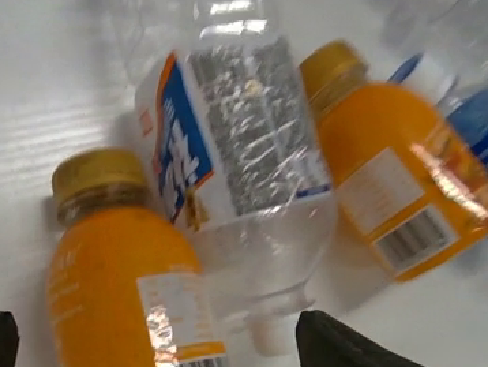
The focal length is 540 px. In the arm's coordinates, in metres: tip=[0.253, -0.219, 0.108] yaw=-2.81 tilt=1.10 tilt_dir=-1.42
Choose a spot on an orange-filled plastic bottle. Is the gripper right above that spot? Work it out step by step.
Orange-filled plastic bottle: pixel (419, 197)
Spot straight below the gripper: (126, 327)
Offset right in the picture ≈ 0.130 m
Offset up in the picture ≈ 0.058 m
Picture right, in the arm's axes = (cos(yaw), sin(yaw)) = (cos(-2.81), sin(-2.81)) = (-0.946, -0.326)
Picture up, in the arm's axes = (-sin(yaw), cos(yaw)) = (0.326, -0.946)
Move = offset right × picture right + offset up × picture up = 0.130 × (-0.946, -0.326) + 0.058 × (0.326, -0.946) = (-0.104, -0.097) m
Target = tip + move = (0.253, -0.219) + (-0.104, -0.097) = (0.149, -0.316) m
Length of the move = √((-0.104)² + (-0.097)²) = 0.142 m
Lined up (within 0.02 m)? 0.142 ≥ 0.02, so no
